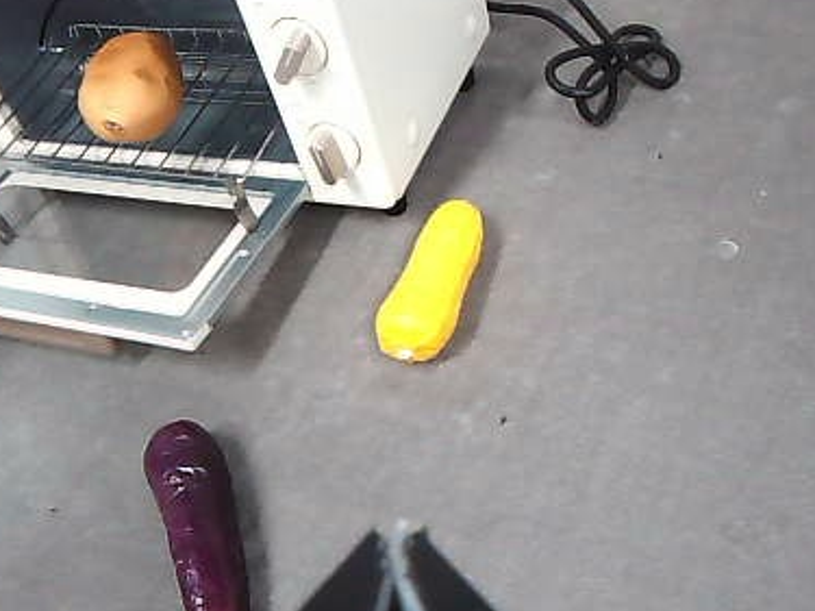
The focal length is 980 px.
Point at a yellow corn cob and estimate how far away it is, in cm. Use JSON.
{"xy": [416, 322], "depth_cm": 58.1}
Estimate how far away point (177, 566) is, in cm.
52.1
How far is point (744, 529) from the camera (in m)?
0.493
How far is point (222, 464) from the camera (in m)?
0.569
